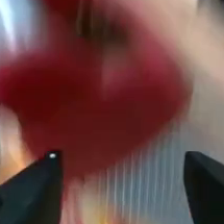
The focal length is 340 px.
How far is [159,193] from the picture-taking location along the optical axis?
0.400m

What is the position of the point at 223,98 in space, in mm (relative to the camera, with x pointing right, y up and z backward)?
(132, 16, -414)

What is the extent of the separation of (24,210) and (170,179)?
13.75 inches

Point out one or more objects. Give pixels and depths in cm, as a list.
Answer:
- basket (84,95): 13.3 cm

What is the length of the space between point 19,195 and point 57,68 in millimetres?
67

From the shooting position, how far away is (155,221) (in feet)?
1.274

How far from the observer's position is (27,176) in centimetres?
8.3

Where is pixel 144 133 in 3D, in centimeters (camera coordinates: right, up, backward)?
(1.3, -0.9, -14.4)

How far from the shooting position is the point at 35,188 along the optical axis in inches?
3.02

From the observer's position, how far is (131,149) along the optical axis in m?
0.146

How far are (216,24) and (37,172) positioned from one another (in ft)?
1.444

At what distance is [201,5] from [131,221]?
32.0cm

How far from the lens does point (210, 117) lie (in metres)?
0.412

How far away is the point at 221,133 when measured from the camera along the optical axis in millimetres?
393

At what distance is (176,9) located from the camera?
530mm
